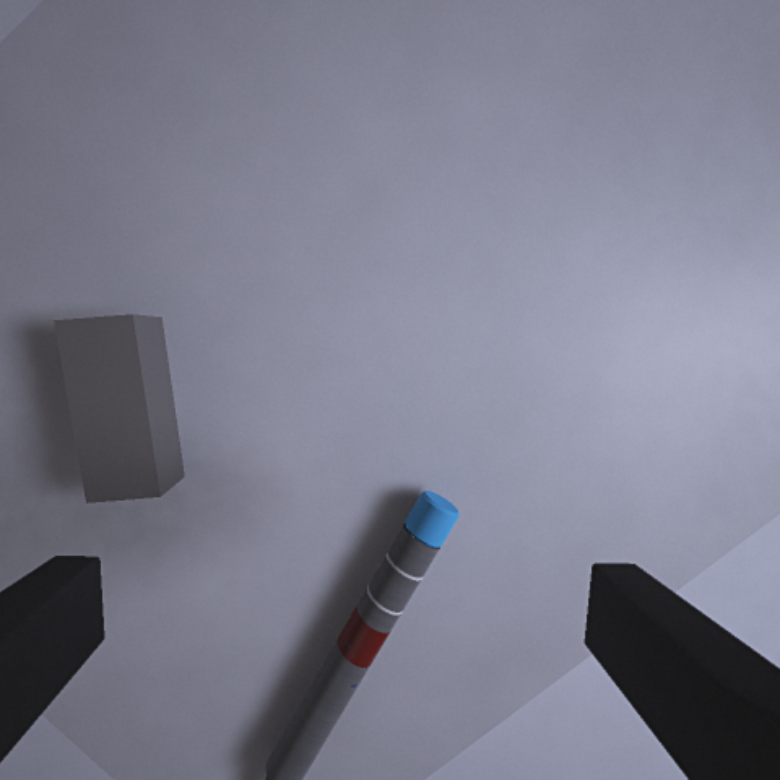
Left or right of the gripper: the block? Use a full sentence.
To reach the block, the hand has to go left.
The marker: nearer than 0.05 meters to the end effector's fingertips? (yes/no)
No.
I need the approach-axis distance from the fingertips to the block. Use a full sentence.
The remaining forward travel before the fingers are even with the block is 0.054 meters.
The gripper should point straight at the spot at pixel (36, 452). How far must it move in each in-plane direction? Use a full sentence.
The lateral and vertical move bringing the gripper in line with the spot at pixel (36, 452) is 0.111 meters left and 0.008 meters up.
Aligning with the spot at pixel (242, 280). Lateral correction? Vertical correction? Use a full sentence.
For the TCP to aim directly at the spot at pixel (242, 280), the required in-plane correction is 0.036 meters left and 0.068 meters up.
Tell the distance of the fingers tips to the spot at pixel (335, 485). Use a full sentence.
The distance from the fingertips to the spot at pixel (335, 485) is 0.073 meters.
